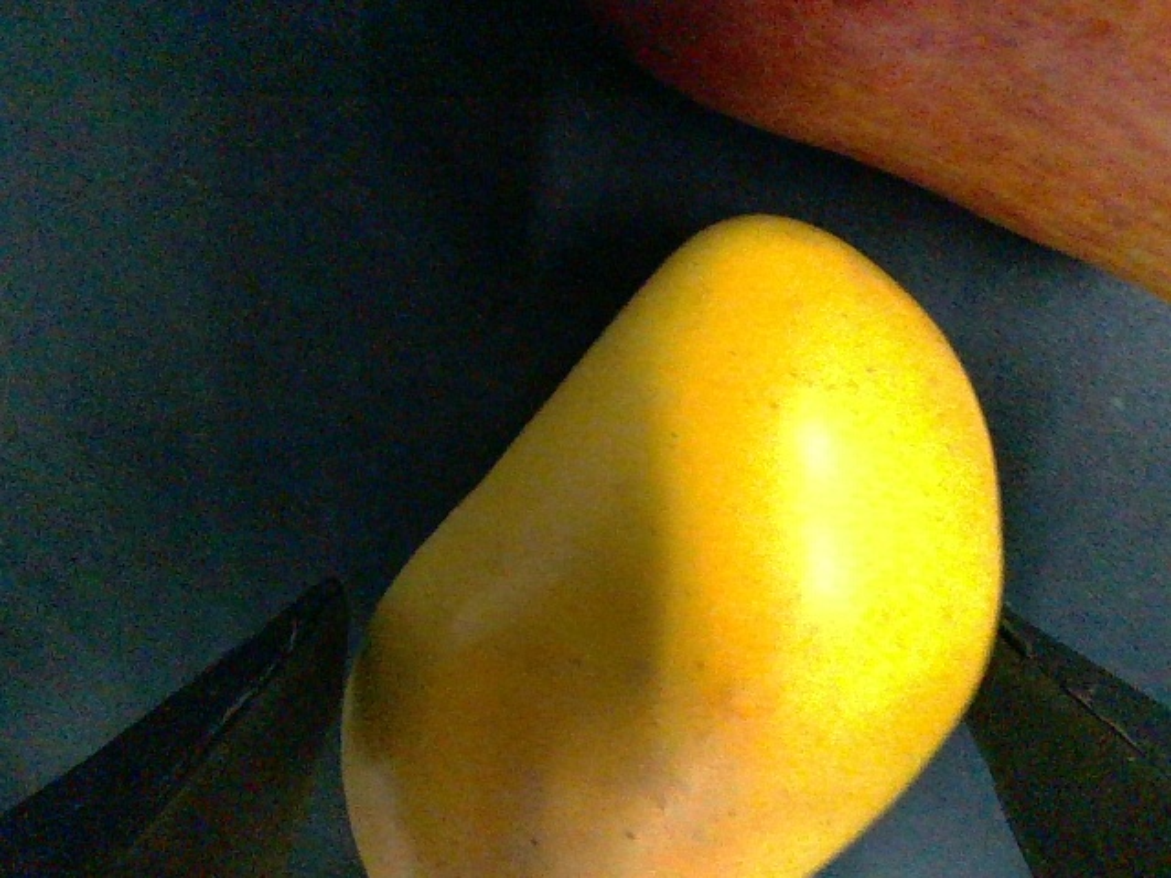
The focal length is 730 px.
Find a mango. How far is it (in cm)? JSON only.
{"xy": [698, 567], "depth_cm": 6.9}
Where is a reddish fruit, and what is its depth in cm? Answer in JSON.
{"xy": [952, 92], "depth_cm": 6.1}
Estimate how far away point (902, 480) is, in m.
0.071
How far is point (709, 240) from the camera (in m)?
0.081
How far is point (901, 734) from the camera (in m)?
0.074
